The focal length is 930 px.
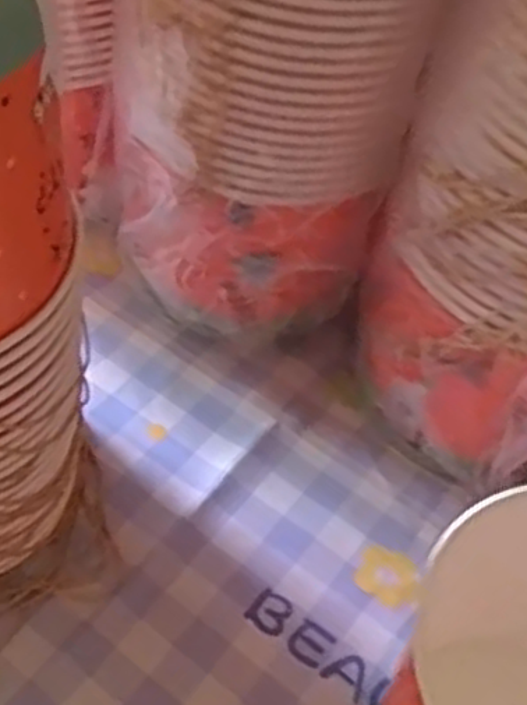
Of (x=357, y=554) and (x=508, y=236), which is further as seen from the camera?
(x=357, y=554)

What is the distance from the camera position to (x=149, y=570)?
0.49 m

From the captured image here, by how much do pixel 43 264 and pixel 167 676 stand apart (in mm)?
226

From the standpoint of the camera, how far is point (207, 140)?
0.48 m

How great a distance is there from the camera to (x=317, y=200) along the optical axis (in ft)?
1.64

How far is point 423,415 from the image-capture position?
0.54m

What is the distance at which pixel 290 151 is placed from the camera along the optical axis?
0.48 m

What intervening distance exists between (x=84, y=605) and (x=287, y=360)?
0.22 m

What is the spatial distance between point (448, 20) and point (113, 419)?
283 mm

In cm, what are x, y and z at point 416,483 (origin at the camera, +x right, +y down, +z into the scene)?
(8.8, 7.8, 56.4)

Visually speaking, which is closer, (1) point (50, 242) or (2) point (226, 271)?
(1) point (50, 242)

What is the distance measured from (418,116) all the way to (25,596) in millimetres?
308

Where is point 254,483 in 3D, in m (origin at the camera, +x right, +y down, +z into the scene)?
(-0.006, 0.077, 0.543)

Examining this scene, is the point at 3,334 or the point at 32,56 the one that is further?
the point at 3,334

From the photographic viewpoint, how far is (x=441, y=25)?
0.43m

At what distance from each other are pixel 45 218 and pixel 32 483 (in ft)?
0.49

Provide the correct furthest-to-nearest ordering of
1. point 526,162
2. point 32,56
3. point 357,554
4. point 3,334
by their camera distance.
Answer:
1. point 357,554
2. point 526,162
3. point 3,334
4. point 32,56

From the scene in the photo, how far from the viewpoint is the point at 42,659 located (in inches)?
17.66

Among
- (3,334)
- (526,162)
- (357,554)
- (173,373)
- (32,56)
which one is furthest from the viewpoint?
(173,373)

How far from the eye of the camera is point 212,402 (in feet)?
1.89

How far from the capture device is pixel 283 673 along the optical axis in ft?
1.55

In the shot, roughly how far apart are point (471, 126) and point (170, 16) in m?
0.15

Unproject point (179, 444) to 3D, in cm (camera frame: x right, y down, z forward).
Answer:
(-5.1, 5.5, 55.2)
